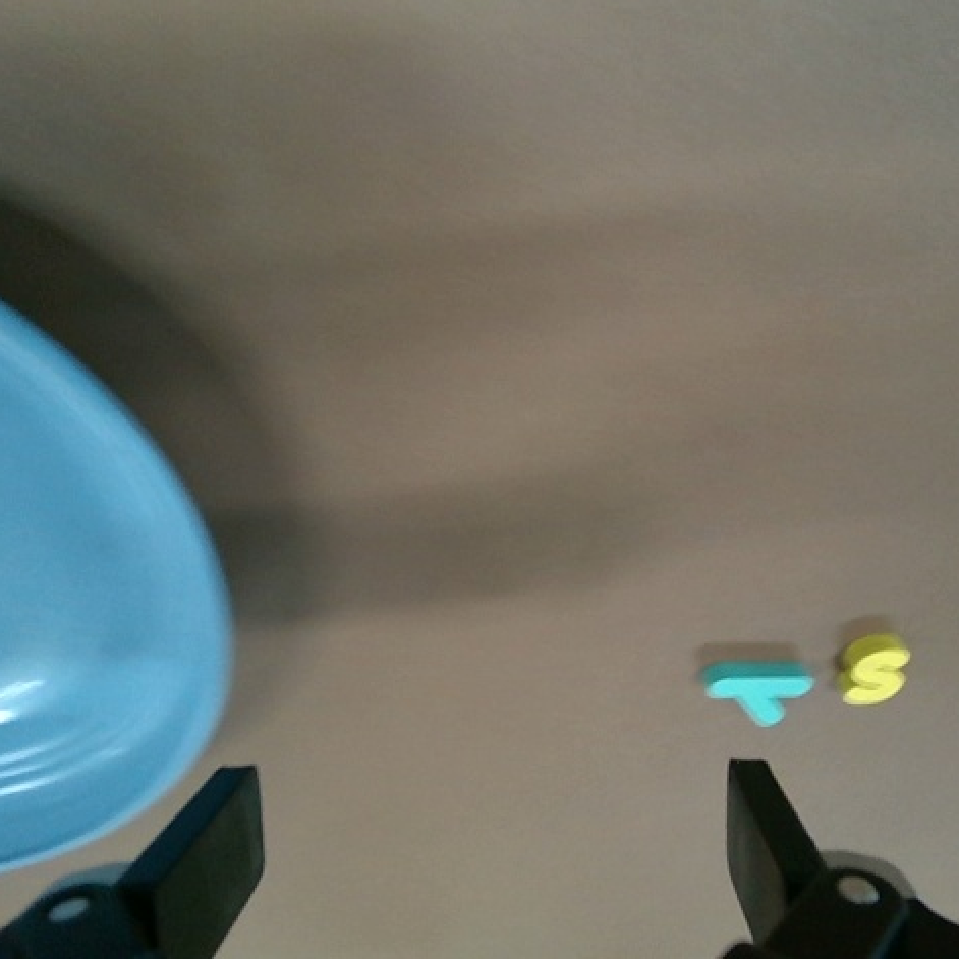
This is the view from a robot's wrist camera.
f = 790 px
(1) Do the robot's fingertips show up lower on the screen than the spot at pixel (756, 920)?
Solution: No
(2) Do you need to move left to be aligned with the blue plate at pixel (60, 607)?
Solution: Yes
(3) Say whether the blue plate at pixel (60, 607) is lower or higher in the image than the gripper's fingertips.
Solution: Higher
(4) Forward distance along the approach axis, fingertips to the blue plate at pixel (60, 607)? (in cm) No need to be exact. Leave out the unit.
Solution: 4
